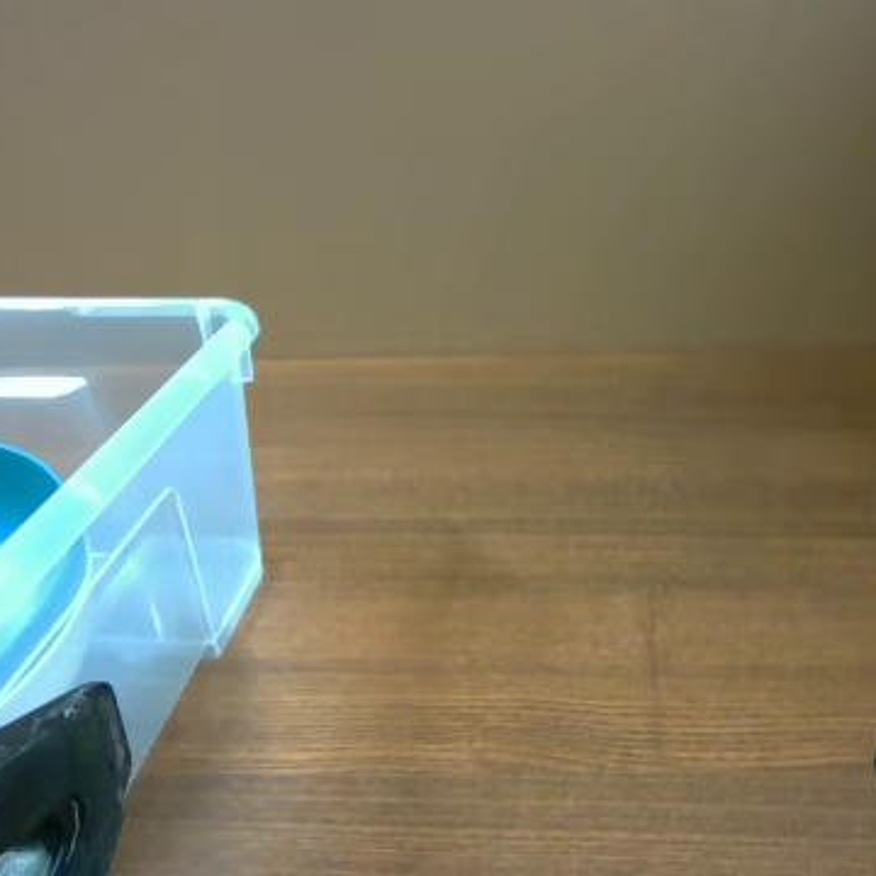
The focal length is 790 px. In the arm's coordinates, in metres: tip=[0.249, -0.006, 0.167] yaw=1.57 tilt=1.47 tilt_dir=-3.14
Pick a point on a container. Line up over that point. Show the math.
Container: at (96, 380)
Going straight down, the gripper lands: below the picture
Gap right in the picture ≈ -0.211 m
Gap up in the picture ≈ 0.275 m
Picture right, in the arm's axes = (cos(yaw), sin(yaw)) = (cos(1.57), sin(1.57)) = (0.001, 1.000)
Picture up, in the arm's axes = (-sin(yaw), cos(yaw)) = (-1.000, 0.001)
Move = gap right × picture right + gap up × picture up = -0.211 × (0.001, 1.000) + 0.275 × (-1.000, 0.001) = (-0.275, -0.211) m
Goal = tip + move = (0.249, -0.006) + (-0.275, -0.211) = (-0.026, -0.217) m
Distance to move = √((-0.275)² + (-0.211)²) = 0.347 m
Lined up to begin with (within 0.02 m)? 0.347 ≥ 0.02, so no
